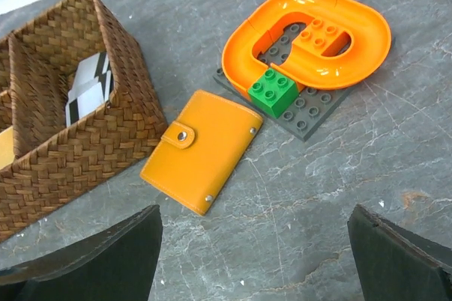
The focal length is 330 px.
Prompt: fingertips past the small green brick at pixel (272,91) after moving the gripper 6 cm forward? Return a boolean.
Response: false

Prompt: In which horizontal direction in the image should the gripper be moved to line up with the small green brick at pixel (272,91)?
Response: right

Prompt: In which horizontal direction in the image must the card holder at pixel (210,134) be moved to line up with the gripper?
Response: right

Prompt: After the gripper moves 5.5 cm in its pointing direction, are the fingertips beyond the point level with the card holder at pixel (210,134)? Return a boolean.
Response: false

